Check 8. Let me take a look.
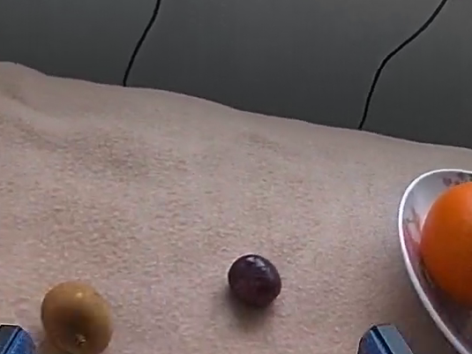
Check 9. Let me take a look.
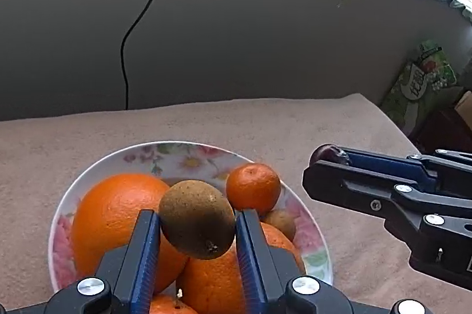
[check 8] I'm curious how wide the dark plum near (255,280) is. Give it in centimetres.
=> about 2.5 cm
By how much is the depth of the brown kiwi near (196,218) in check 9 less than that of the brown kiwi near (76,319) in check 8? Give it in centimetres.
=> 7.8 cm
